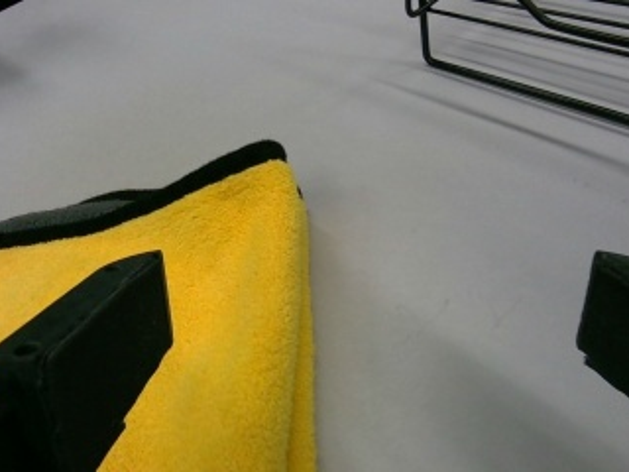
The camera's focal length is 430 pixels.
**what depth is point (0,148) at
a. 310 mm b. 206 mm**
a

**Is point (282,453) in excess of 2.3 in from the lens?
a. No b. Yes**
b

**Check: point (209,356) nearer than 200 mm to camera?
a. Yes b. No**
a

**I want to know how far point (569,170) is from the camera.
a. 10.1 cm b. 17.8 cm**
b

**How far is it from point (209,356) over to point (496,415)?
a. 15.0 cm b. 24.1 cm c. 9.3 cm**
c

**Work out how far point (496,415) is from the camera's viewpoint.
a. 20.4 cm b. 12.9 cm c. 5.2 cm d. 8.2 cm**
b

